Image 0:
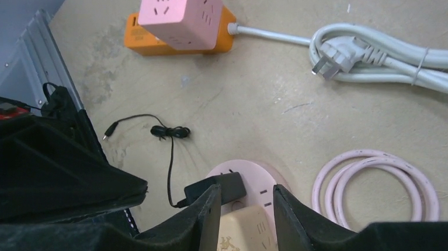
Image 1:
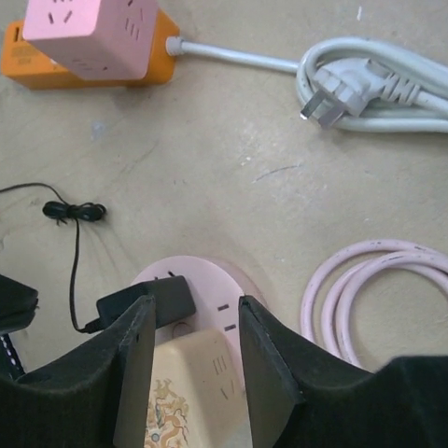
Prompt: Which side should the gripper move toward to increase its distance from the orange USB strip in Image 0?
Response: right

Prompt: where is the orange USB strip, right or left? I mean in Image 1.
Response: left

